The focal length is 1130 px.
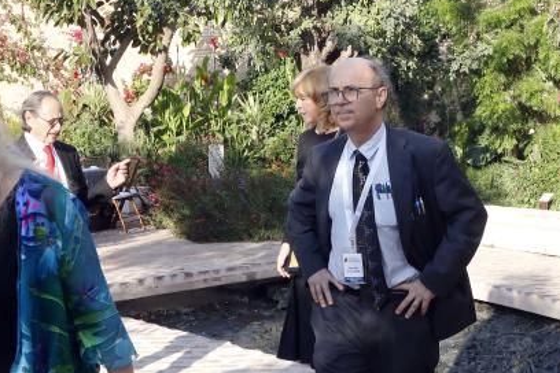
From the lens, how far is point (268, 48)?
59.9 ft

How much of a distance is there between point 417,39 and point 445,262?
14.4 metres

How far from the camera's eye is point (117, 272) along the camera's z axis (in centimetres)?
1178

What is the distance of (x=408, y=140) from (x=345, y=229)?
15.5 inches

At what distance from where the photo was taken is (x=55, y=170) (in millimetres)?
6090

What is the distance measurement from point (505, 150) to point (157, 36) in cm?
623

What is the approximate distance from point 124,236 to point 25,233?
1298 cm

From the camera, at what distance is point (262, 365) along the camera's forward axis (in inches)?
302

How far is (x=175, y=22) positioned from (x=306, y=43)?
6.85 ft

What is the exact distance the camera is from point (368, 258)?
4.02 meters

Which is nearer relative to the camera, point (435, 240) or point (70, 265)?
point (70, 265)

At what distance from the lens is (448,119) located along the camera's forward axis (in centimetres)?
2070

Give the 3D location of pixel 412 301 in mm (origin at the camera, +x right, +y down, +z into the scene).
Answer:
(463, 401, 3947)

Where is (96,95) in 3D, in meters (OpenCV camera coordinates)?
(-3.18, -1.60, 20.19)

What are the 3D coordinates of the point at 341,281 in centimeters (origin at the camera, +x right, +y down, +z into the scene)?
(22, 34, 406)

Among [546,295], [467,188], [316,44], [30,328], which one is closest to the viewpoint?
[30,328]

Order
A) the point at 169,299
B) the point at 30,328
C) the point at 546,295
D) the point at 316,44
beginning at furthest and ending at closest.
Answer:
the point at 316,44
the point at 169,299
the point at 546,295
the point at 30,328

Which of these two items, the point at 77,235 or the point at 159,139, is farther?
the point at 159,139

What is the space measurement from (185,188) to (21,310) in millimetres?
12669

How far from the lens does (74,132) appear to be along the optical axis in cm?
1953

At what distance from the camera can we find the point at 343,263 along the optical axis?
4011mm

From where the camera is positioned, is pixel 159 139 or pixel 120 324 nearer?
pixel 120 324

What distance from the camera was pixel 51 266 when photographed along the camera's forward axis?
8.85 ft
